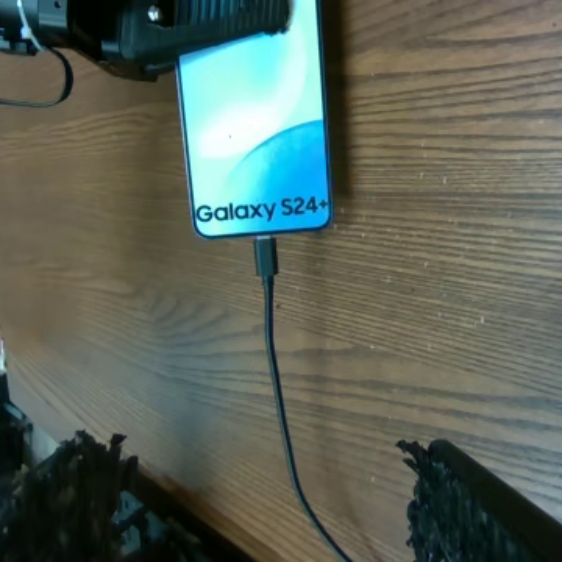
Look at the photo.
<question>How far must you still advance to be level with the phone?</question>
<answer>19.9cm</answer>
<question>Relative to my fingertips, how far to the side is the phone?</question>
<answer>Left by 1.0cm</answer>
